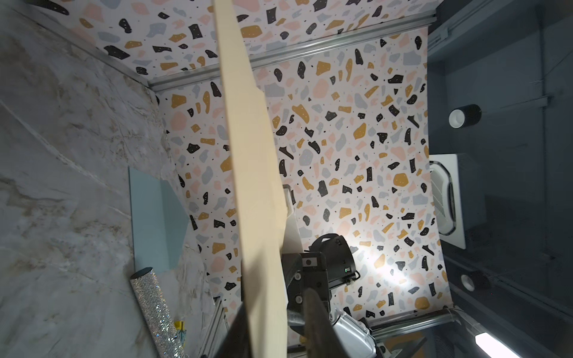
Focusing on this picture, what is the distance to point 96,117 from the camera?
0.369 metres

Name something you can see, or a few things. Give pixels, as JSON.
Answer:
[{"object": "letter", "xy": [293, 229]}]

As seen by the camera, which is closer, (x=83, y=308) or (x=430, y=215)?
(x=83, y=308)

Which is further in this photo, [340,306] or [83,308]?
[340,306]

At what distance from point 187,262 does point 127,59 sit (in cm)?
52.0

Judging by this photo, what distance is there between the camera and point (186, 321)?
515 millimetres

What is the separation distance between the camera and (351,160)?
763 mm

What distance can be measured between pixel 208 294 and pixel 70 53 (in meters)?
0.651

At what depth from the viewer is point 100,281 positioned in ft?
1.028

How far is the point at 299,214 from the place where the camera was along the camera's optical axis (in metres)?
0.762

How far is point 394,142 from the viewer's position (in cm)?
77.3

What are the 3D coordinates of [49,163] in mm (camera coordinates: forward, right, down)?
(276, -321, -30)

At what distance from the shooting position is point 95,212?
1.081ft

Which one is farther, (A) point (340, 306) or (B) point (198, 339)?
(A) point (340, 306)

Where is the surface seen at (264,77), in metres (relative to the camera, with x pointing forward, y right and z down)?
(0.677, -0.062, -0.346)

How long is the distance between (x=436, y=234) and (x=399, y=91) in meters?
0.576

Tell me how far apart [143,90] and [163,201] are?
0.937 ft

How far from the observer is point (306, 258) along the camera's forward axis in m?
0.239
